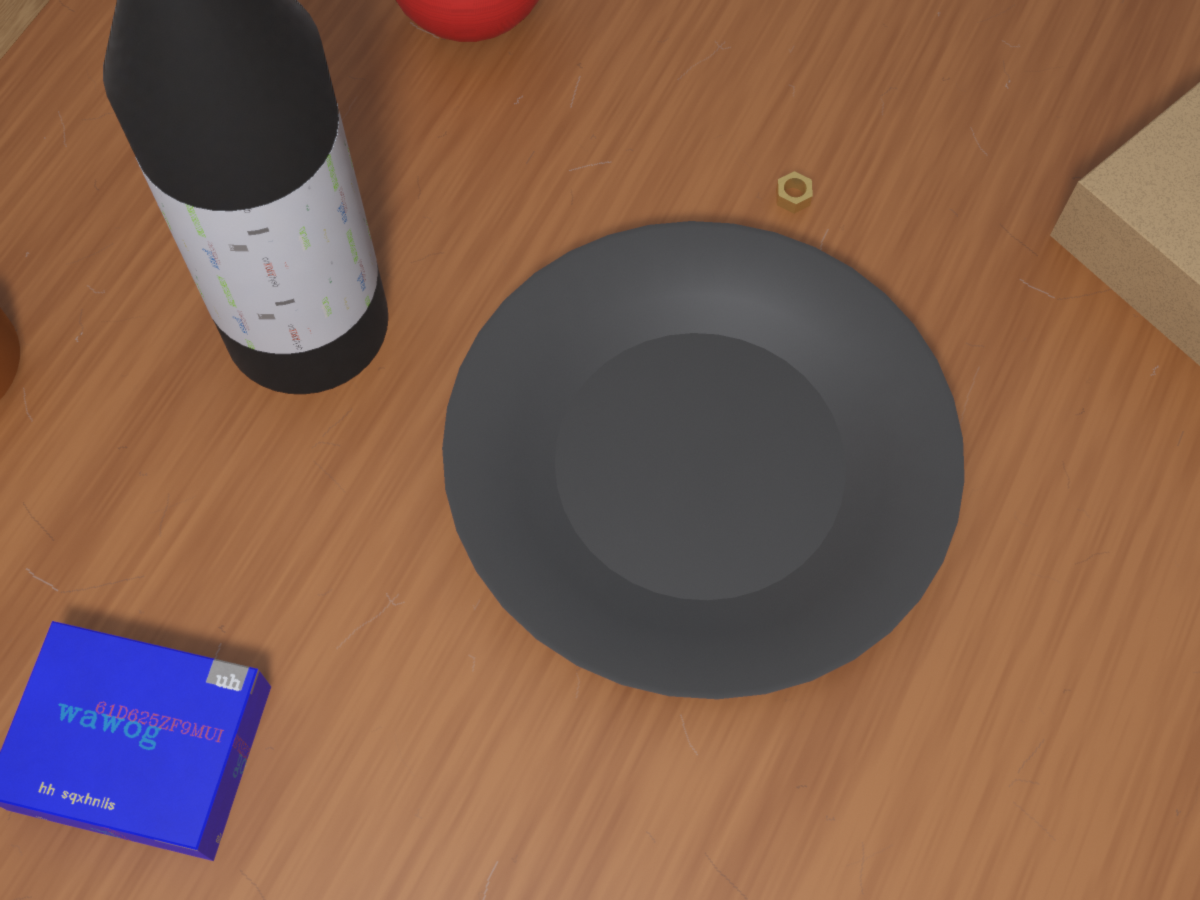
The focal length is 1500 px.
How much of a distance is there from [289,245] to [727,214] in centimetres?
23.5

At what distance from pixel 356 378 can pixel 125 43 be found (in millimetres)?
220

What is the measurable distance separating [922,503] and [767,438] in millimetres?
74

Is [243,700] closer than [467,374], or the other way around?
[243,700]

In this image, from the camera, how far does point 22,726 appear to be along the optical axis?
58.3 cm

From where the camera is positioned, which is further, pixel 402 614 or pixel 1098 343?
pixel 1098 343

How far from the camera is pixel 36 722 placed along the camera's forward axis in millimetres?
584

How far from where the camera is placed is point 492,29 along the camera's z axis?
28.45 inches

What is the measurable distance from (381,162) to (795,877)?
0.383 meters

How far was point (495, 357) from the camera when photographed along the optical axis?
2.167ft

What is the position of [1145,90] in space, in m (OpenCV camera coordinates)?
(0.272, -0.179, 0.745)

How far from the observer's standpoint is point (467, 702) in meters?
0.618

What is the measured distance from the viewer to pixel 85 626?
2.066 feet

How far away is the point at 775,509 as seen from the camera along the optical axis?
2.129 feet

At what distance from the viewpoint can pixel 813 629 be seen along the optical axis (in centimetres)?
61.5

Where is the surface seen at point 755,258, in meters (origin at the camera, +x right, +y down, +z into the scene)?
(0.071, -0.087, 0.683)

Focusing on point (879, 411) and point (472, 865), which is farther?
point (879, 411)
